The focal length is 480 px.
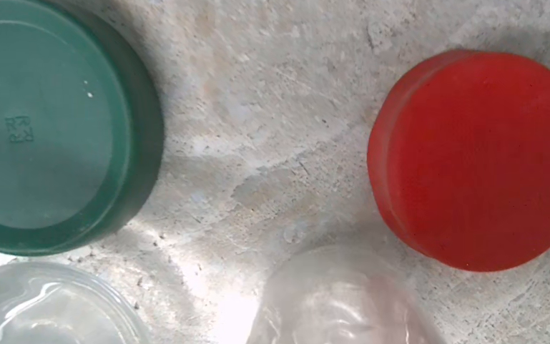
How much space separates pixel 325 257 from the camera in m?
0.180

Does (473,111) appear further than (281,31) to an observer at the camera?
No

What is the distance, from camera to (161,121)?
0.181 metres

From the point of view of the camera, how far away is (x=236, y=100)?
0.589 feet

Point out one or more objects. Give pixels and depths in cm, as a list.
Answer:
- red lid (483, 159): 14.6 cm

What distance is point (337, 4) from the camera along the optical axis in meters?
0.173

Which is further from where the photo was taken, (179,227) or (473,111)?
(179,227)

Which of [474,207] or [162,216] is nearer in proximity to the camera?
[474,207]

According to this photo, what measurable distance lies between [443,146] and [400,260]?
5.1cm

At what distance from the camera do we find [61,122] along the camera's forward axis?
0.171 m

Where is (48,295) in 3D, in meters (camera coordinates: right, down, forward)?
(-0.084, 0.044, 0.190)

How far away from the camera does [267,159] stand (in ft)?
0.591

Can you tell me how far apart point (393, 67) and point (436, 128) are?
3.5cm

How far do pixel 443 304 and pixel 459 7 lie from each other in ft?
0.335

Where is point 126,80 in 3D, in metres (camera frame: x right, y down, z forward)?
(-0.047, -0.027, 0.168)

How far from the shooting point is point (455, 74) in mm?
144

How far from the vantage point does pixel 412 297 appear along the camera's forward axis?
0.179 meters

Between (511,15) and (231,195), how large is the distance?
117 millimetres
